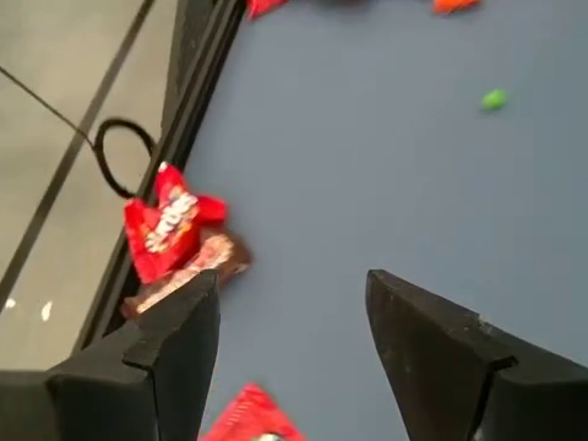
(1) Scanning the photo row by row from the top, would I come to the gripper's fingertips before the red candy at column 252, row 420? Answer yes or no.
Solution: Yes
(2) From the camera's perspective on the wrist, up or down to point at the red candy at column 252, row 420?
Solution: down
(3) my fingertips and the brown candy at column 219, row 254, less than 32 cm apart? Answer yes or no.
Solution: Yes
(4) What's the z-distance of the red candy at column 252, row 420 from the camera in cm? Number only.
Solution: 22.1
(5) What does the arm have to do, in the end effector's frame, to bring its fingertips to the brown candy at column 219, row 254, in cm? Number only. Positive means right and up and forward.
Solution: -3.7, -5.0, 13.6
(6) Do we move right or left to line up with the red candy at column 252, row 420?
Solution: left
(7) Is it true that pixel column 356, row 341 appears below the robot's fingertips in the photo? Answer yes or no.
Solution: Yes
